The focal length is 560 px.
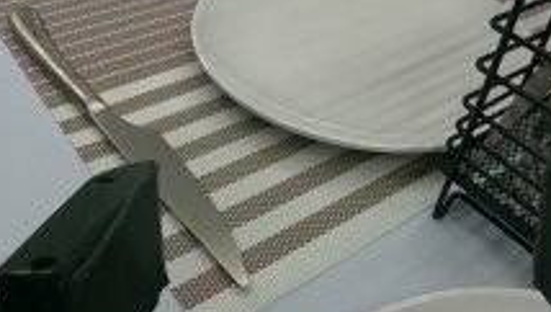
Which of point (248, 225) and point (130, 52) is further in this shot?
point (130, 52)

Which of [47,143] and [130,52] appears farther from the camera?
[130,52]

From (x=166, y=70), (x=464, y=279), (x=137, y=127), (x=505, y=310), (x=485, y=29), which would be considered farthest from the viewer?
(x=485, y=29)

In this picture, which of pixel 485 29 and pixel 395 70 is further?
pixel 485 29

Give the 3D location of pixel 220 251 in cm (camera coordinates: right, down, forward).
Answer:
(-2.1, 3.7, 22.1)

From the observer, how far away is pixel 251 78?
0.30 m

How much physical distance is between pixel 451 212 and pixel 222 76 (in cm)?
13.0

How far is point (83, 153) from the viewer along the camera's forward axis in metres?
0.26

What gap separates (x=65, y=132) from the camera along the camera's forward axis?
27.3cm

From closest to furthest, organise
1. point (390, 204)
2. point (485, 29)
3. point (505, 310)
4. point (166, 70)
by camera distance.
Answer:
1. point (505, 310)
2. point (390, 204)
3. point (166, 70)
4. point (485, 29)

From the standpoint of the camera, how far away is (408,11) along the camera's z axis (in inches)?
14.29

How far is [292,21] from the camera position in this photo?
0.34 metres

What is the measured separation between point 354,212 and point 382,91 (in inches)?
3.31

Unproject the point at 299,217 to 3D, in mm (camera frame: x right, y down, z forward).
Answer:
(11, 27, 241)

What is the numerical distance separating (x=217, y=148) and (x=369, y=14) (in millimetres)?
151

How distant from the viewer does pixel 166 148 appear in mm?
263

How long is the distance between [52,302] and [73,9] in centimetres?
32.6

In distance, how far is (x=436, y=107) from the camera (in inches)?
11.48

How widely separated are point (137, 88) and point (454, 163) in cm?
16.8

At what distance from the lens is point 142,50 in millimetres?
326

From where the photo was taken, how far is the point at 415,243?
23.4 cm

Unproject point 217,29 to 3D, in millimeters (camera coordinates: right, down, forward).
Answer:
(-33, -72, 322)
